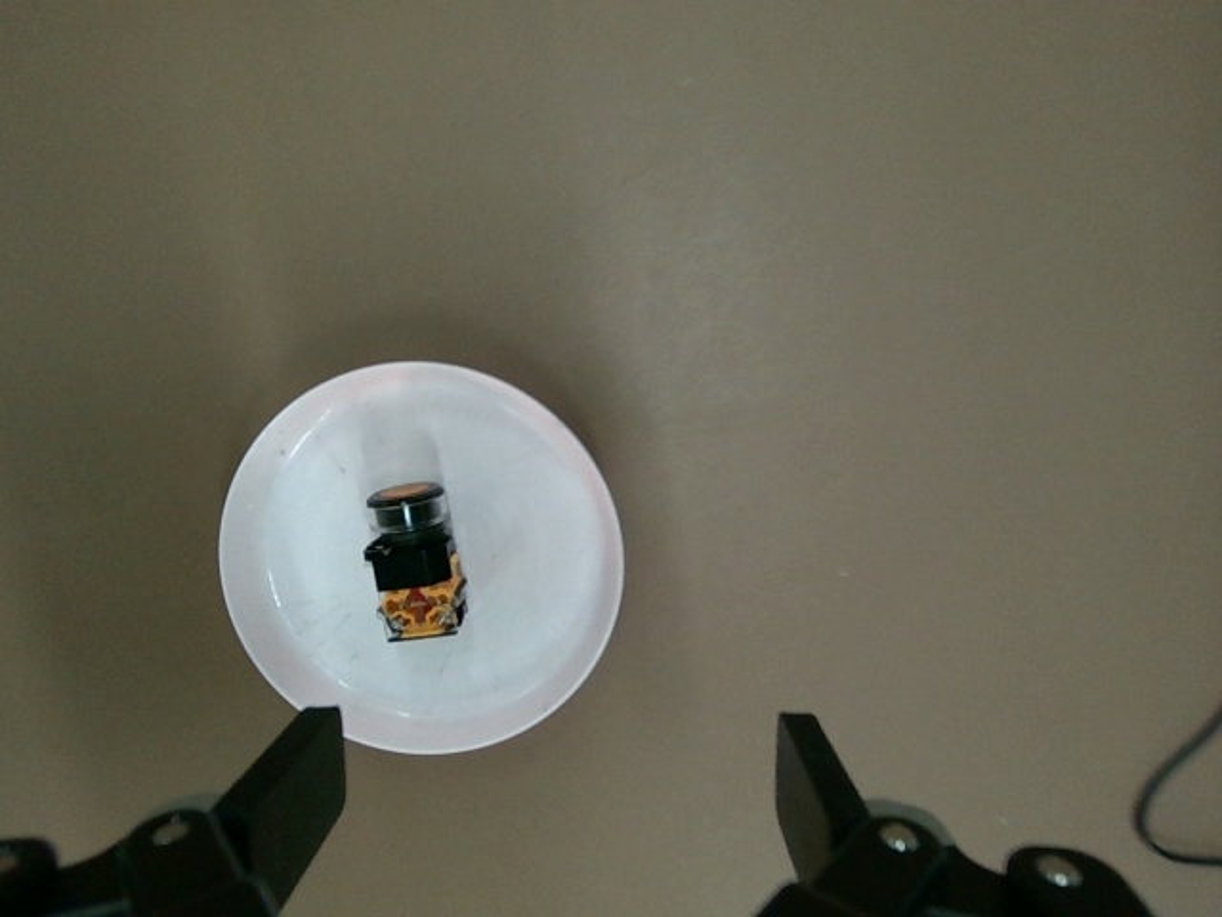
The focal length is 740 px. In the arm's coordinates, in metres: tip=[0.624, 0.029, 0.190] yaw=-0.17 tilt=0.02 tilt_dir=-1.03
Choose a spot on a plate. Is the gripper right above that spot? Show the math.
Plate: pixel (531, 511)
Spot straight below the gripper: (584, 537)
Gap right in the picture ≈ -0.026 m
Gap up in the picture ≈ 0.013 m
Picture right, in the arm's axes = (cos(yaw), sin(yaw)) = (cos(-0.17), sin(-0.17)) = (0.986, -0.169)
Picture up, in the arm's axes = (-sin(yaw), cos(yaw)) = (0.169, 0.986)
Move = gap right × picture right + gap up × picture up = -0.026 × (0.986, -0.169) + 0.013 × (0.169, 0.986) = (-0.023, 0.017) m
New position = tip + move = (0.624, 0.029) + (-0.023, 0.017) = (0.601, 0.046) m
Distance to move = √((-0.023)² + 0.017²) = 0.029 m
Lined up (within 0.02 m)? 0.029 ≥ 0.02, so no
